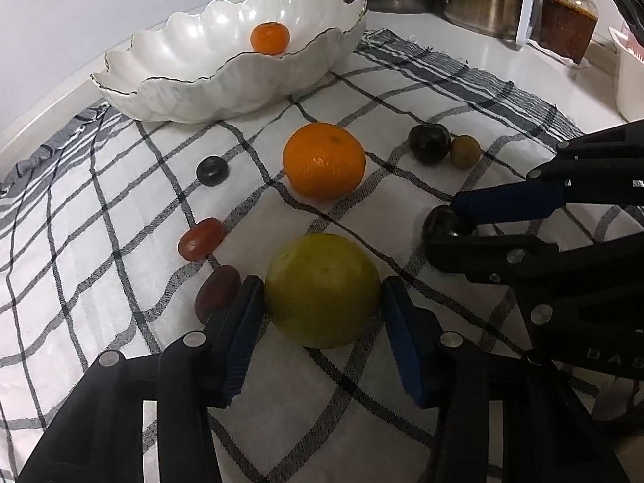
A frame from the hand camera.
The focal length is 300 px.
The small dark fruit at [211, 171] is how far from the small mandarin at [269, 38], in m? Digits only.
0.191
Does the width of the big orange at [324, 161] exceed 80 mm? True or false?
False.
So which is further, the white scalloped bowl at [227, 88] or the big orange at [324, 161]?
white scalloped bowl
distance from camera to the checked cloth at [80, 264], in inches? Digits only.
6.3
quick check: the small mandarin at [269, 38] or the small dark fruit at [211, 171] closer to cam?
small dark fruit
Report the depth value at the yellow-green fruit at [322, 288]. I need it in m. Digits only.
0.100
